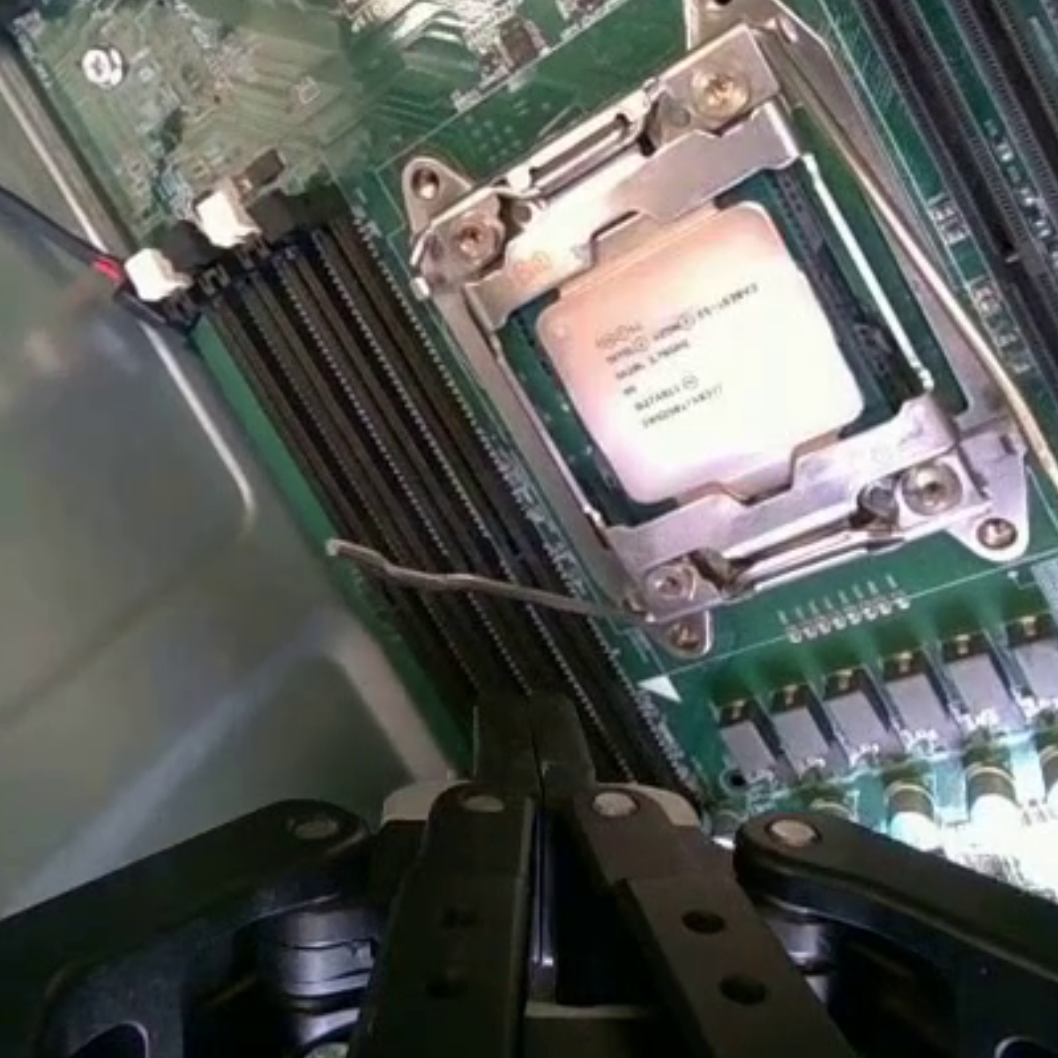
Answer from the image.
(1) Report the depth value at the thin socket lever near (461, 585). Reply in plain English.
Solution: Close to 20.6 centimetres.
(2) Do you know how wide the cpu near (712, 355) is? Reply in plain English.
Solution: About 4.3 centimetres across.
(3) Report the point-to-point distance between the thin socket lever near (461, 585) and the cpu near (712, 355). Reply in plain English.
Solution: Roughly 7.0 centimetres.
